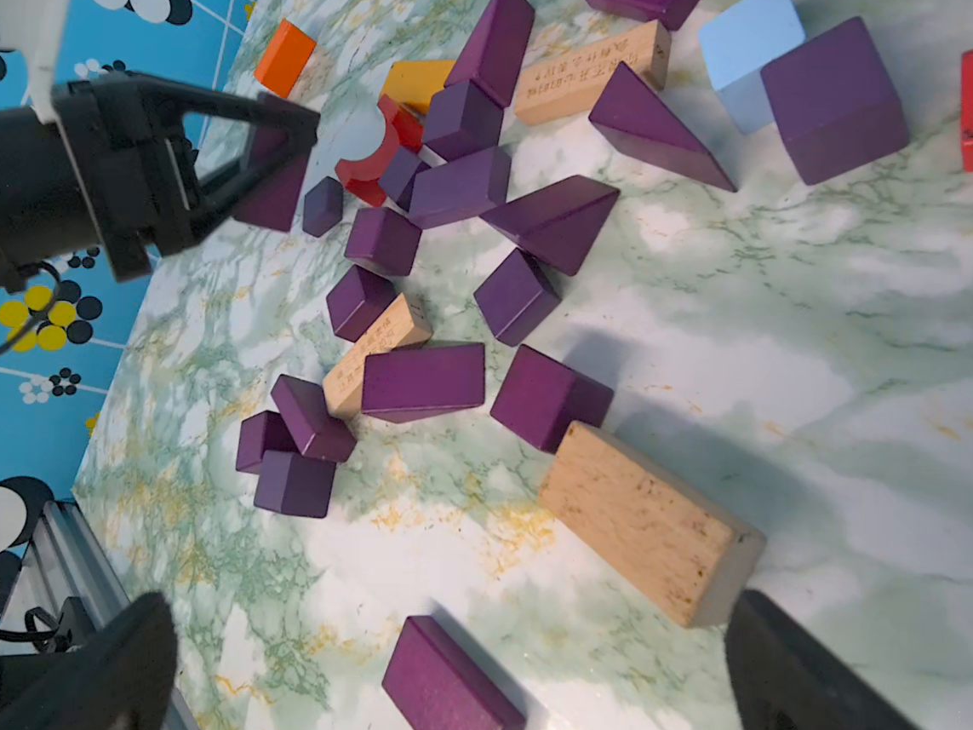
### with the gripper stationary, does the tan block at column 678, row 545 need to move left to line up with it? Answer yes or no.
yes

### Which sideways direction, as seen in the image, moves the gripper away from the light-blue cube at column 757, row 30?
left

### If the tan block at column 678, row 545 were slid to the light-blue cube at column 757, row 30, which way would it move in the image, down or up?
up

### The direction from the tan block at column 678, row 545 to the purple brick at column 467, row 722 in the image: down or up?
down

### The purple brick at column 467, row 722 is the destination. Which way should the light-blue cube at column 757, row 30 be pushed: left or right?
left

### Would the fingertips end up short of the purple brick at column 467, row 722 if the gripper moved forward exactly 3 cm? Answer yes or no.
yes

